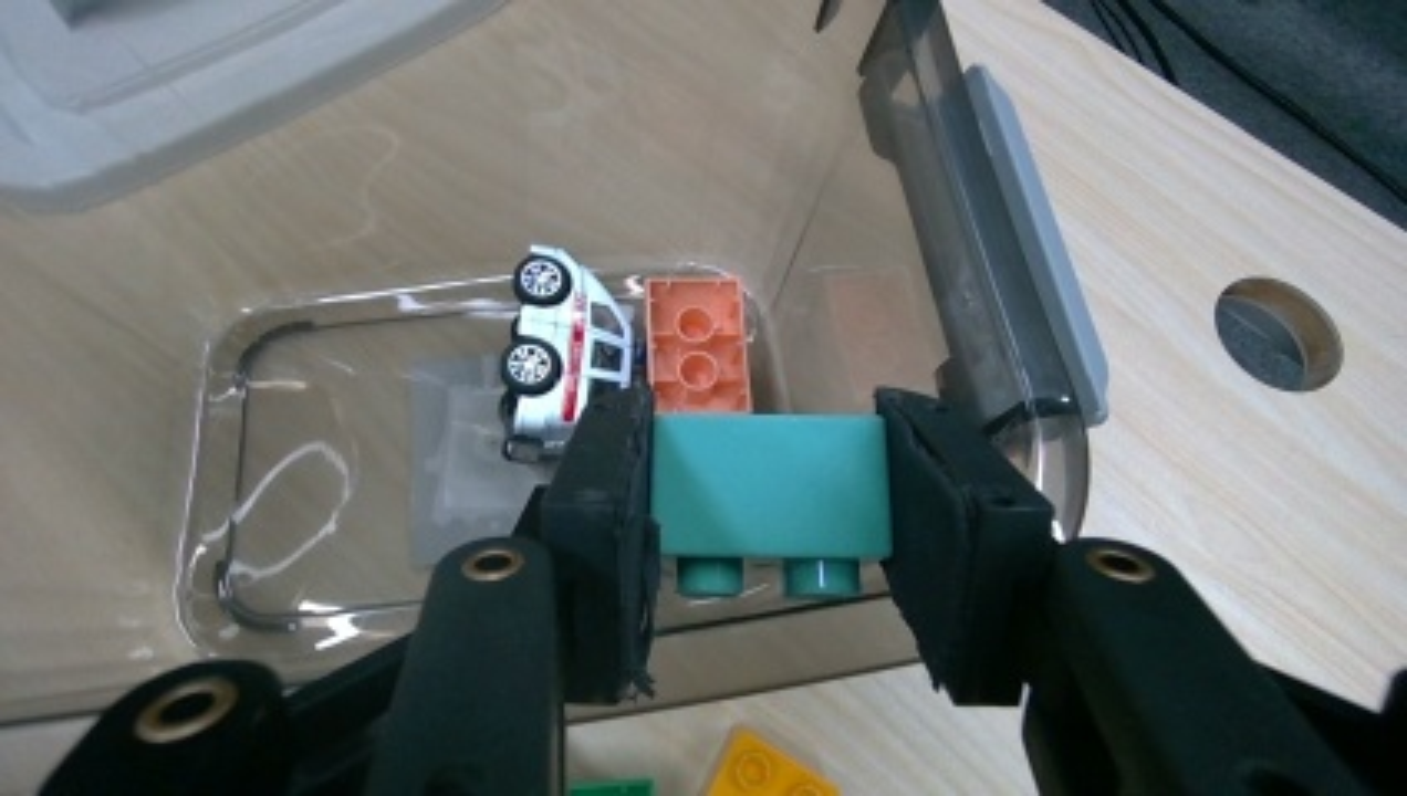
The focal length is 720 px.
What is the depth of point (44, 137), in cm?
26.5
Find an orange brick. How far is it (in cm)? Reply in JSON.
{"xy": [698, 349], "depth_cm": 23.2}
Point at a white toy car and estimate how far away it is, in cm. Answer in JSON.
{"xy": [559, 349], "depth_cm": 20.7}
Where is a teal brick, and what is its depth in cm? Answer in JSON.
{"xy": [764, 482], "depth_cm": 9.2}
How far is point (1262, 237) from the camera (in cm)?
29.7
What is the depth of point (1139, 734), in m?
0.05
